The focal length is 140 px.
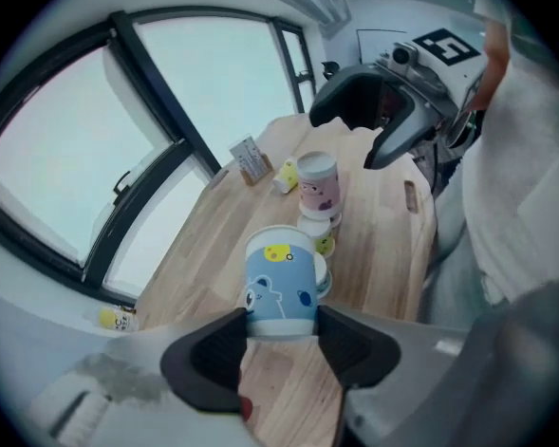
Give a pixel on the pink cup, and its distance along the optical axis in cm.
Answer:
(318,182), 17.9 cm

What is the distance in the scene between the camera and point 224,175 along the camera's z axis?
59.7 centimetres

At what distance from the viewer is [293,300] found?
83 mm

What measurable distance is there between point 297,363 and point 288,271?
0.716 ft

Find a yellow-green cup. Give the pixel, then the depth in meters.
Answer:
[324,240], 0.223 meters

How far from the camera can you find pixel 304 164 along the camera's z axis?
0.184 m

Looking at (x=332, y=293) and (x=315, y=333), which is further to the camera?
(x=332, y=293)

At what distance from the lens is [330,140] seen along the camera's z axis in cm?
51.4

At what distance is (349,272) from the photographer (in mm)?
239

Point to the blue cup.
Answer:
(282, 278)

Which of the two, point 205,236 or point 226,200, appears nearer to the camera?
point 205,236

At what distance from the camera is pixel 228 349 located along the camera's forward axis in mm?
57

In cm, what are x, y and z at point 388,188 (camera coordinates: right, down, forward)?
(27.9, -9.5, 31.5)

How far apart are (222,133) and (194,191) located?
449 mm

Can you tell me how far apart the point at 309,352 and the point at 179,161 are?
0.945 meters

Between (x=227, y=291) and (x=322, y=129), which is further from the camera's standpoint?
(x=322, y=129)

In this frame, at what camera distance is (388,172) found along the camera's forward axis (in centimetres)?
34.4

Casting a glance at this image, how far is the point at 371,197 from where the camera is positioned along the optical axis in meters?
0.314

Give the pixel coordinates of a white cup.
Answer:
[326, 274]

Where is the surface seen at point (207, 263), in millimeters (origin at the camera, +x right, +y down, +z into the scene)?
(-194, 105, 349)

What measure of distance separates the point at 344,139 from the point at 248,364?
73.1 centimetres
